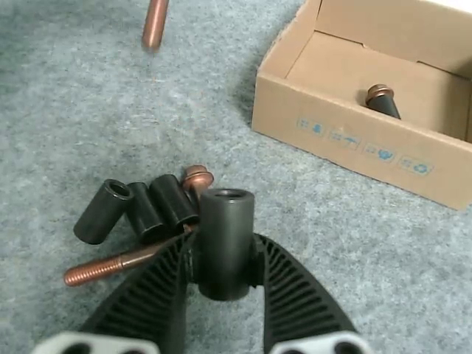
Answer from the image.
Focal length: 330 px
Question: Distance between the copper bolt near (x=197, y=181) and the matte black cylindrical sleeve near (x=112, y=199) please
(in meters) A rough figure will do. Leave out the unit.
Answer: 0.05

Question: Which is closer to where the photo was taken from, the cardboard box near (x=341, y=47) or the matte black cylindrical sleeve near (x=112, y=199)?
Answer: matte black cylindrical sleeve

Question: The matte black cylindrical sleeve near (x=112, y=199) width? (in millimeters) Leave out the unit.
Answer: 18

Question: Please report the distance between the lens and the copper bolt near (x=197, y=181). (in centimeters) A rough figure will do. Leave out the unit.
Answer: 20

